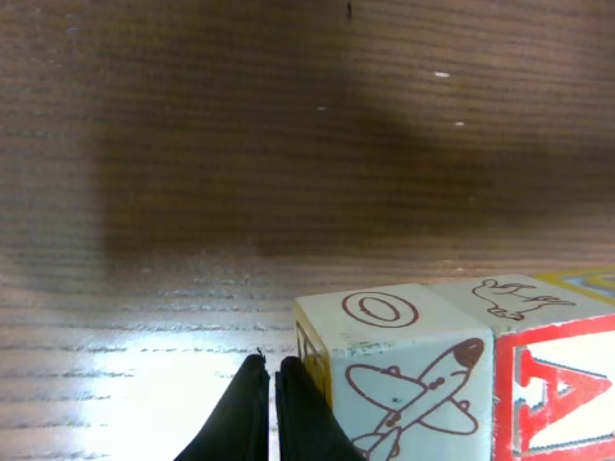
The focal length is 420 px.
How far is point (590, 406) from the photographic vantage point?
3.66 inches

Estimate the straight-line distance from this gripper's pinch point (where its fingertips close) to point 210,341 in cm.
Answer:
4.3

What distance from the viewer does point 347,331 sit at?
0.08 meters

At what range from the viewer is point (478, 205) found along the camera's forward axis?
0.15 m

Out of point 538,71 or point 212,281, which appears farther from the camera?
point 538,71

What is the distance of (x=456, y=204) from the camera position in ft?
0.50

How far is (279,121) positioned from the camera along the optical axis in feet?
0.42

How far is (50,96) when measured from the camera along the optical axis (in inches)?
4.29

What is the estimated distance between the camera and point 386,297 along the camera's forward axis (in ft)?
0.33

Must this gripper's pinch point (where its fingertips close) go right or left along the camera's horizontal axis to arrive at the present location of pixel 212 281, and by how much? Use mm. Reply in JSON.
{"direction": "left", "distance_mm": 22}

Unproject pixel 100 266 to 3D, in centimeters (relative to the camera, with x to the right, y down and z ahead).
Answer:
(-6.1, 1.1, 11.9)

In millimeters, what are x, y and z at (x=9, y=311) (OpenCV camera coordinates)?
(-86, 23, 113)

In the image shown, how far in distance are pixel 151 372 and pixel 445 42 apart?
14.4 cm

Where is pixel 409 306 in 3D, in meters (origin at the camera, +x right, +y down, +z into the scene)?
(0.022, 0.017, 0.094)

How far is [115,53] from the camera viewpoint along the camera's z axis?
113 millimetres

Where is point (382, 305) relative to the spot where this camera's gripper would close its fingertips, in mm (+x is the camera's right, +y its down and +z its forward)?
(25, -17, 0)

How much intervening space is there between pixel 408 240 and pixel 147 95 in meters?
0.10

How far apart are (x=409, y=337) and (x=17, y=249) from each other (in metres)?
0.11

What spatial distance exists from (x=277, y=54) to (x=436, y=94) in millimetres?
56

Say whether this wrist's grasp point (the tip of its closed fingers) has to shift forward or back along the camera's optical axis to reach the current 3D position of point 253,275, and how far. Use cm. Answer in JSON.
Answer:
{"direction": "forward", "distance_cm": 3.8}

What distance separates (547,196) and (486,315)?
96 millimetres

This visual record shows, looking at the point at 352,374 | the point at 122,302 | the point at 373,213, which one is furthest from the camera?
the point at 373,213

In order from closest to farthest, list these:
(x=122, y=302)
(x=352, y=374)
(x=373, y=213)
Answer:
1. (x=352, y=374)
2. (x=122, y=302)
3. (x=373, y=213)

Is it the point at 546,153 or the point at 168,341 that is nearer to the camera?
the point at 168,341

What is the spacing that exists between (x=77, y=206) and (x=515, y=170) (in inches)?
5.88

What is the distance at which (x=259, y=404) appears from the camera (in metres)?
0.07
